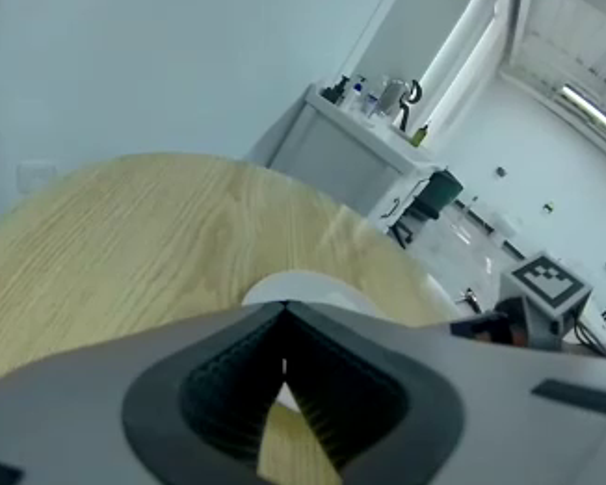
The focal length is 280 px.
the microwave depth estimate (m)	not found
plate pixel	(x=298, y=292)
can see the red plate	no
